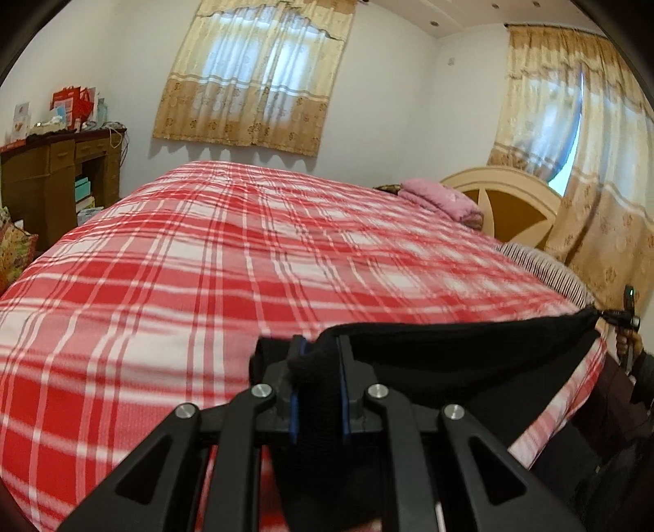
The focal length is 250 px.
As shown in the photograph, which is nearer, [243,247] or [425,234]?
[243,247]

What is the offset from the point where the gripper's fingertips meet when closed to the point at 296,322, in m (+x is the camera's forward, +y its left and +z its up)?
(0.101, 0.021, -0.005)

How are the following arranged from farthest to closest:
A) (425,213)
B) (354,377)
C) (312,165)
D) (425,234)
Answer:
(312,165)
(425,213)
(425,234)
(354,377)

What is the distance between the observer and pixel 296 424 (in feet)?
0.224

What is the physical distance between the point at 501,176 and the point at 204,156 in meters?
2.424

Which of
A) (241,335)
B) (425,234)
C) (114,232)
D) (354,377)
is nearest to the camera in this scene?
(354,377)

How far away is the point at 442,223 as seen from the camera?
1165 mm

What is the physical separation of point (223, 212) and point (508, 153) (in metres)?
1.937

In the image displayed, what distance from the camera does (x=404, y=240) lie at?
63.3cm

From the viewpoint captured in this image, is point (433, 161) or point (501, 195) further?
point (433, 161)

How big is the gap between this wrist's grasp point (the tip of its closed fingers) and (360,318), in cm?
15.3

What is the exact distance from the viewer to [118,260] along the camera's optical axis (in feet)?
0.680

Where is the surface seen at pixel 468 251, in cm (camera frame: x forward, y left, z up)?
(79.3, -54.6, 10.3)

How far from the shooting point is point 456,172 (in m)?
1.768

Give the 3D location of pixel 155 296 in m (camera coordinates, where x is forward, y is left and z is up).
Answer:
(0.186, 0.144, -0.015)

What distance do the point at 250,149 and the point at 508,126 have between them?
7.139 feet

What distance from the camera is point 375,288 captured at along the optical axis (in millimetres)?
355

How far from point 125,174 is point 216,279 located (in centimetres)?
238.9

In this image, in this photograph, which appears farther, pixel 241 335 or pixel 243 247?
pixel 243 247

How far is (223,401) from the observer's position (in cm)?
13.3

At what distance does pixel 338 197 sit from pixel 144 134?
1.986m

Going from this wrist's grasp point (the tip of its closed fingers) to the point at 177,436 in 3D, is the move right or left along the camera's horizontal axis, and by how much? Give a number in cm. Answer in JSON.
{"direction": "left", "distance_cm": 4.0}

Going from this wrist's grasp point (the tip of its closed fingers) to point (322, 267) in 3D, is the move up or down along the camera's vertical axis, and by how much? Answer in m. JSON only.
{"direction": "up", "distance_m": 0.053}

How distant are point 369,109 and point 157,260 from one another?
2562mm

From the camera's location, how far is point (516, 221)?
1.261 meters

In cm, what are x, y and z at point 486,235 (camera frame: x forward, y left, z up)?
(140.2, -113.2, 30.2)

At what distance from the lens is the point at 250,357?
167 mm
